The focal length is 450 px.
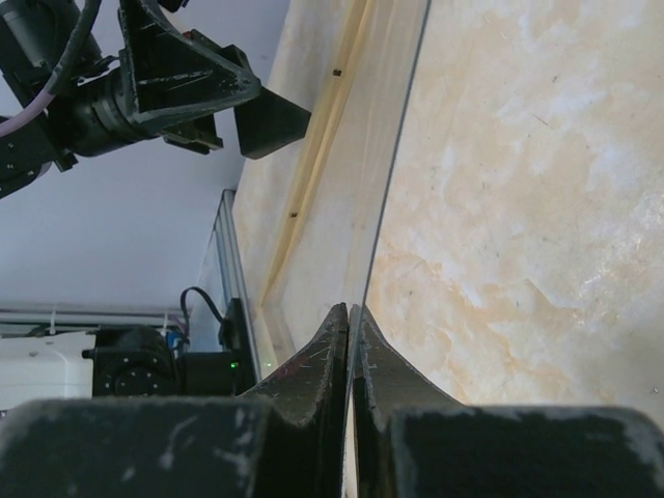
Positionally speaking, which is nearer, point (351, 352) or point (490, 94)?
point (351, 352)

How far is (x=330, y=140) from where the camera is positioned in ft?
1.156

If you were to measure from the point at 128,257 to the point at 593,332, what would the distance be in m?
0.726

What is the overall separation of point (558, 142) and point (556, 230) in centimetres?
3.3

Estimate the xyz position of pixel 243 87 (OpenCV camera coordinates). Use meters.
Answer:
(-0.055, -0.101, 0.286)

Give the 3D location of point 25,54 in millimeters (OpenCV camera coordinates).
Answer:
(-226, -144, 345)

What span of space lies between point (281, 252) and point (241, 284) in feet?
0.578

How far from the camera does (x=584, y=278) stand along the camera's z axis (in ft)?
0.487

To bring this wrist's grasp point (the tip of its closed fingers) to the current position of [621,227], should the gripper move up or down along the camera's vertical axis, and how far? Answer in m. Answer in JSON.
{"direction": "up", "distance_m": 0.028}

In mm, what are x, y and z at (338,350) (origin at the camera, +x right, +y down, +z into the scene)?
(2, 23, 104)

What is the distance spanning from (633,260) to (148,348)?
1.387 ft

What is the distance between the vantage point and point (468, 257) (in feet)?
0.664

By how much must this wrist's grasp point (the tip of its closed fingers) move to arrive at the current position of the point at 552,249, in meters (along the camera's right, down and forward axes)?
(0.076, -0.021, 0.013)

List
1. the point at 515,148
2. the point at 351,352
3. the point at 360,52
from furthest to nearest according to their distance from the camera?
the point at 360,52 → the point at 515,148 → the point at 351,352

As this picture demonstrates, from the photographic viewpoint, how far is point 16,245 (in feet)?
2.205

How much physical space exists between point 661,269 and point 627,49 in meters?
0.074

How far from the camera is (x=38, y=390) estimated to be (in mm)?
410

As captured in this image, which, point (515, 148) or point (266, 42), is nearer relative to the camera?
point (515, 148)

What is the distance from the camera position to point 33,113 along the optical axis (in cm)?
34.1

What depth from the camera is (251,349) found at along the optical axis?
1.640 ft

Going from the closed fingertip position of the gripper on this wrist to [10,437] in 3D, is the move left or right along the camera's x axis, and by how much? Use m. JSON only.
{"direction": "left", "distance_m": 0.029}

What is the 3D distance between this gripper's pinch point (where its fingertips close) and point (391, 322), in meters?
0.111

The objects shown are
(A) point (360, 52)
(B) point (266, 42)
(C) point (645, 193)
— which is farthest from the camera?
(B) point (266, 42)

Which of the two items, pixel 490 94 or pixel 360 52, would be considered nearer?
pixel 490 94

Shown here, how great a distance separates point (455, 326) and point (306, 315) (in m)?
0.183

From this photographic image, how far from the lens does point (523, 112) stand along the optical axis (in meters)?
0.180

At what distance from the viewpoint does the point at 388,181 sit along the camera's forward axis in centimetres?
26.2
